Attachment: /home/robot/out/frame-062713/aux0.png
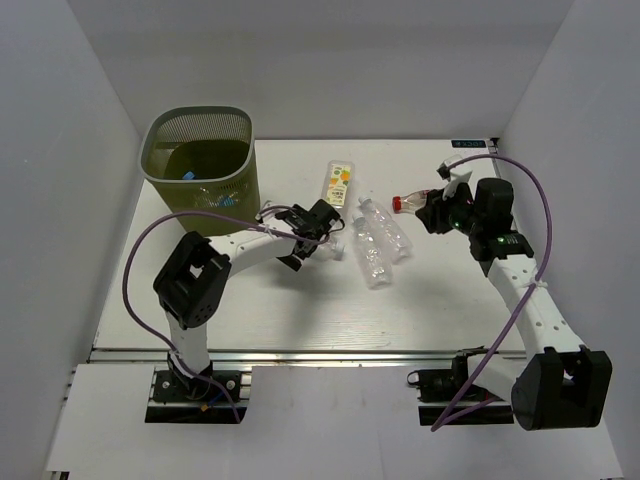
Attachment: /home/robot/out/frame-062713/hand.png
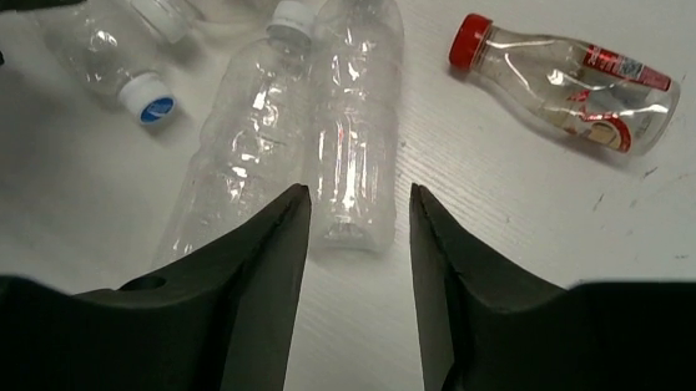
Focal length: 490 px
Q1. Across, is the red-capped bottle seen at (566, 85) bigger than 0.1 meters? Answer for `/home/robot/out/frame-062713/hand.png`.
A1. no

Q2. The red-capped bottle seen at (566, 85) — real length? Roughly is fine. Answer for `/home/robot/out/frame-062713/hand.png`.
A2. ~0.15 meters

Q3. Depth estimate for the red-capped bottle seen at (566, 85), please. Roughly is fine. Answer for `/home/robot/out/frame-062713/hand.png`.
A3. ~0.33 meters

